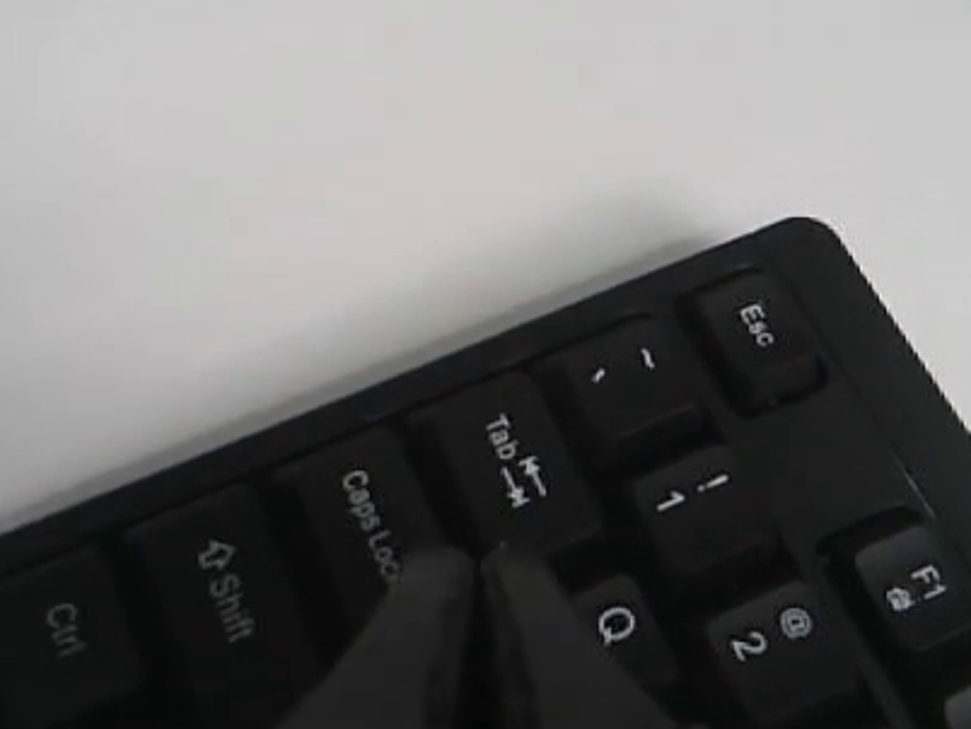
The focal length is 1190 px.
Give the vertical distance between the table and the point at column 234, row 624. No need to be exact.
It's 2 centimetres up.

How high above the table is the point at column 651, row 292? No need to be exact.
Its height is 2 centimetres.

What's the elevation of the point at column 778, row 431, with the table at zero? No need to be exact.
Its height is 2 centimetres.

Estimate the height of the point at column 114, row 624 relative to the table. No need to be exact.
Its height is 2 centimetres.

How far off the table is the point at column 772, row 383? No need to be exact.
It's 2 centimetres up.

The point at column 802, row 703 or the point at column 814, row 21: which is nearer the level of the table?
It's the point at column 814, row 21.

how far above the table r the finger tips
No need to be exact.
I'd estimate 4 centimetres.

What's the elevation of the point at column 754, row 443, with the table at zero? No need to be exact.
Its height is 2 centimetres.

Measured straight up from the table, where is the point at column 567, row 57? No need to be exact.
Its height is 0 centimetres.

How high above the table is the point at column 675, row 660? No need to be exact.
It's 2 centimetres up.

